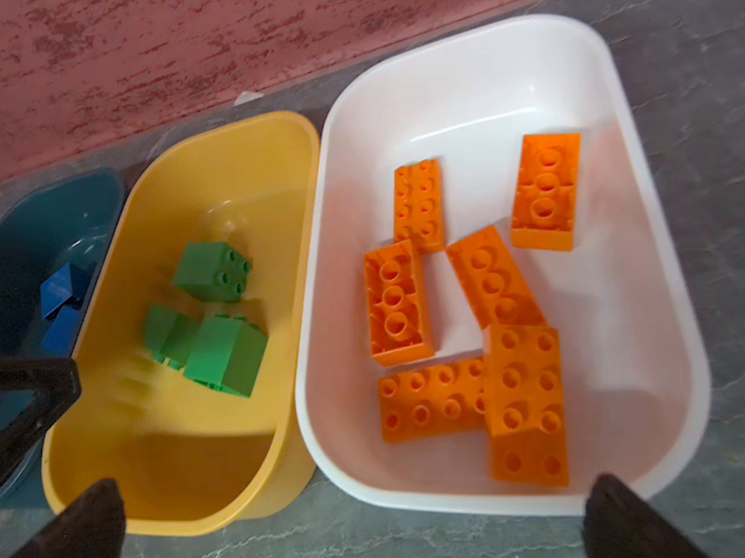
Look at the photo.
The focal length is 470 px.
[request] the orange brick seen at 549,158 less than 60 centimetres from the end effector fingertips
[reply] Yes
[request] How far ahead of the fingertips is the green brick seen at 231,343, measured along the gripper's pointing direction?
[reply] 17.2 centimetres along the approach axis.
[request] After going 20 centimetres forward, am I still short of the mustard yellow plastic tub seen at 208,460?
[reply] No
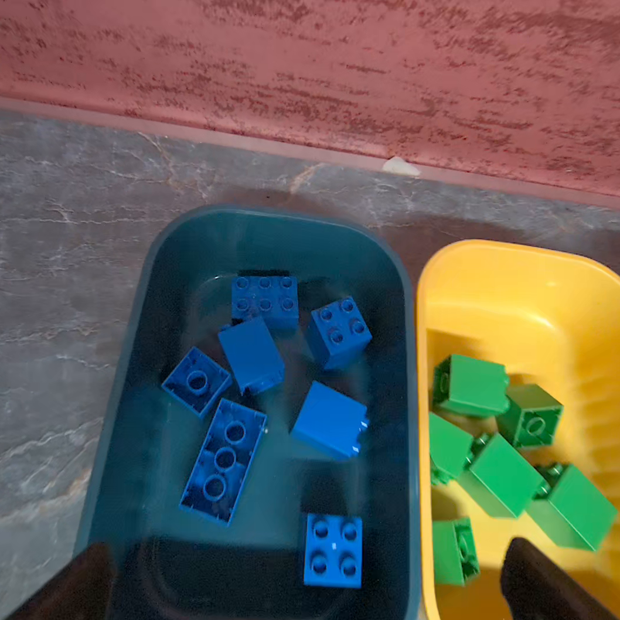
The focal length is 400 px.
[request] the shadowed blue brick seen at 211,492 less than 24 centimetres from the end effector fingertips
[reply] Yes
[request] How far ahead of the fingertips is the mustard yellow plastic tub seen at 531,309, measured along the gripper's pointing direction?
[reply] 23.0 centimetres along the approach axis.
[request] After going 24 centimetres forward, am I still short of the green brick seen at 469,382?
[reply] No
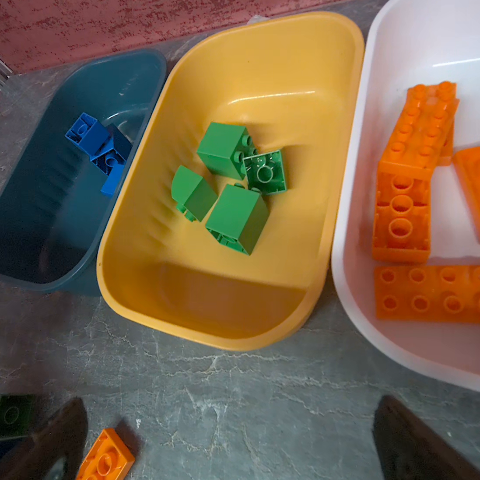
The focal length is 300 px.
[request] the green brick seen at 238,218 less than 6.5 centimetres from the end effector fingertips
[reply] No
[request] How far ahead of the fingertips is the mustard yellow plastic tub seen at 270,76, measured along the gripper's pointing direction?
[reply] 25.6 centimetres along the approach axis.
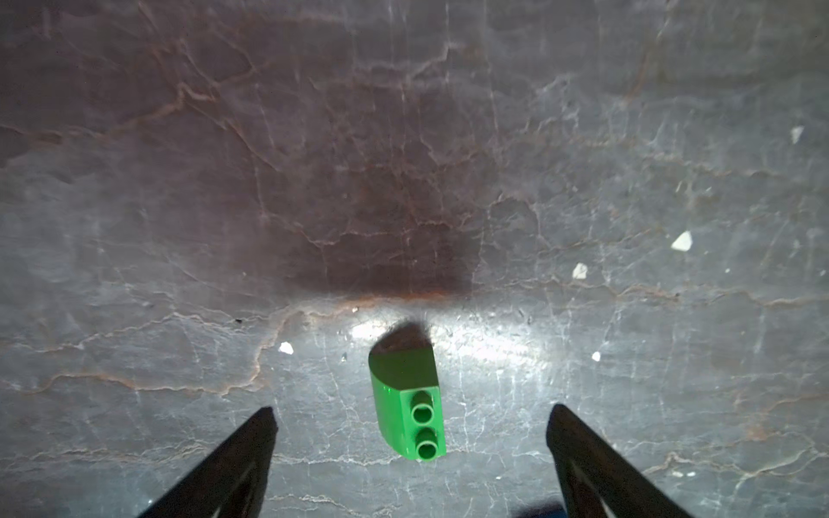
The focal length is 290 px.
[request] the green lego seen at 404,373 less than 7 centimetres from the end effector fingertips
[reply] Yes
